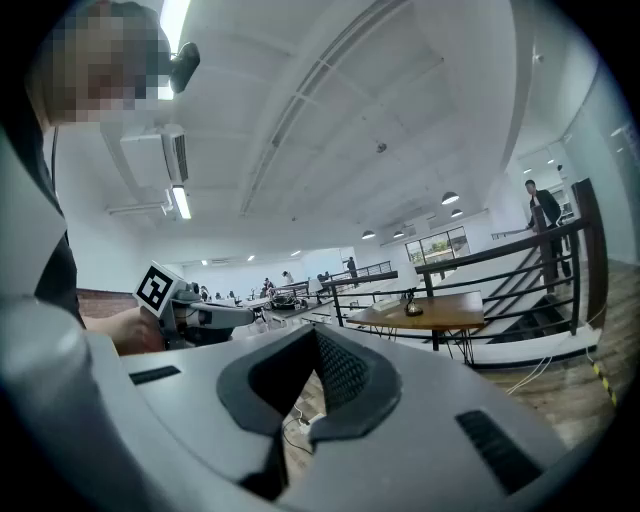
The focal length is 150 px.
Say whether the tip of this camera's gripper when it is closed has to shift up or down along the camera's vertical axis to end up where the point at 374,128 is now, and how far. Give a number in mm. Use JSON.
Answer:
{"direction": "up", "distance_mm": 2627}

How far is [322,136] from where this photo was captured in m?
2.54

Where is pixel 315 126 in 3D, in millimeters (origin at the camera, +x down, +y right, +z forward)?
(-2322, -73, 2275)

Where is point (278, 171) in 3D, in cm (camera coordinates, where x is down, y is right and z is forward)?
(-188.5, -93.7, 314.7)

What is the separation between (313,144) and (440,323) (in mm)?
3406

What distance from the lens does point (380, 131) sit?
2.56 meters

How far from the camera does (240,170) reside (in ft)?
8.80

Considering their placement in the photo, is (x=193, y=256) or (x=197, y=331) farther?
(x=193, y=256)

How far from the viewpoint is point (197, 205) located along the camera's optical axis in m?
3.15

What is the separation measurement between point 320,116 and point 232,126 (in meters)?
1.47

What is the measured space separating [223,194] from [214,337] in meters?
4.04

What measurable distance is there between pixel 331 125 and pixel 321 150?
613 millimetres

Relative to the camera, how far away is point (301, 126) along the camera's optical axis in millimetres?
2210

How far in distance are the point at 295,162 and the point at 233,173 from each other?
135.6 centimetres

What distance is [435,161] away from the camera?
3.43 metres

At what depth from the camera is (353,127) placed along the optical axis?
2.42 m

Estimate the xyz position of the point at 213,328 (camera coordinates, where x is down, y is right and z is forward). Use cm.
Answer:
(11.3, -16.0, 18.7)

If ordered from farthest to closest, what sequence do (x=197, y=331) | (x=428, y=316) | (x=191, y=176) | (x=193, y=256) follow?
1. (x=193, y=256)
2. (x=191, y=176)
3. (x=428, y=316)
4. (x=197, y=331)

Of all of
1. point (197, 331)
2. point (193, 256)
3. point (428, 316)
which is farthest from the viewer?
point (193, 256)

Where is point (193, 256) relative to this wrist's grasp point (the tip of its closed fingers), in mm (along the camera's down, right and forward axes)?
(24, -3550, 3439)

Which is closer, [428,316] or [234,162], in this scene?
[428,316]

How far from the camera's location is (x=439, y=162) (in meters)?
3.42

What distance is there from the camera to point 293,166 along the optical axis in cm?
312.5

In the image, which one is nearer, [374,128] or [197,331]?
[197,331]

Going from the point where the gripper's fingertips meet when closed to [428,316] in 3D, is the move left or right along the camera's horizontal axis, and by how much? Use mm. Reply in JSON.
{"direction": "right", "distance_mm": 757}

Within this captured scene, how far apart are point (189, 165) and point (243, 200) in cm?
164.3

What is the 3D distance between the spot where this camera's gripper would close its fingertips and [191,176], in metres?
3.76
